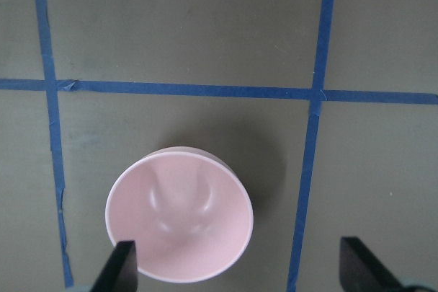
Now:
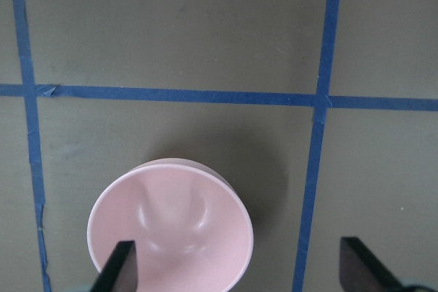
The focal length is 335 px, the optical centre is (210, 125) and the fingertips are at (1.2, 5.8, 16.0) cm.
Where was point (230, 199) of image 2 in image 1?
[233, 184]
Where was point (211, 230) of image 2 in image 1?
[215, 212]
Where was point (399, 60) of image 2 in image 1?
[389, 57]
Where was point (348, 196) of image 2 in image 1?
[340, 182]
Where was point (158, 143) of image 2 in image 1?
[167, 133]
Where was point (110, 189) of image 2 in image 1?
[125, 175]
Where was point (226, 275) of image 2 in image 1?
[228, 253]
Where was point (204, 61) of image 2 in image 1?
[209, 59]
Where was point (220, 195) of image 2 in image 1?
[224, 180]
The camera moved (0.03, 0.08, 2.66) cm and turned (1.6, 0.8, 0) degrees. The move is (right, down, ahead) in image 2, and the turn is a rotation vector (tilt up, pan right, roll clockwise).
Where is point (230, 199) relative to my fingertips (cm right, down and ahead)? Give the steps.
In image 1: (233, 184)
Lens distortion: small
Corrected for the turn = (233, 184) rotated by (-1.6, -0.8, 0) degrees = (228, 194)
Shift in y = 194 − 199 = -5 px, too small to triangulate
Depth ≈ 25.3 cm
Right of the camera = (x − centre x) × depth / focal length = (230 − 210) × 25.3 / 335 = 1.5 cm
Down from the camera = (y − centre y) × depth / focal length = (199 − 125) × 25.3 / 335 = 5.6 cm
Offset = (right, down, depth) − fingertips = (1.5, 5.6, 25.3) − (1.2, 5.8, 16.0) = (0.3, -0.2, 9.3) cm
Would the fingertips close on that exact spot? no
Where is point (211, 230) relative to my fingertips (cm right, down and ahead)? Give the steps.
In image 1: (215, 212)
Lens distortion: small
Corrected for the turn = (215, 212) rotated by (-1.6, -0.8, 0) degrees = (210, 222)
Shift in y = 222 − 230 = -8 px, too small to triangulate
Depth ≈ 29.0 cm
Right of the camera = (x − centre x) × depth / focal length = (211 − 210) × 29.0 / 335 = 0.1 cm
Down from the camera = (y − centre y) × depth / focal length = (230 − 125) × 29.0 / 335 = 9.1 cm
Offset = (right, down, depth) − fingertips = (0.1, 9.1, 29.0) − (1.2, 5.8, 16.0) = (-1.1, 3.3, 13.0) cm
Would the fingertips close on that exact spot? no
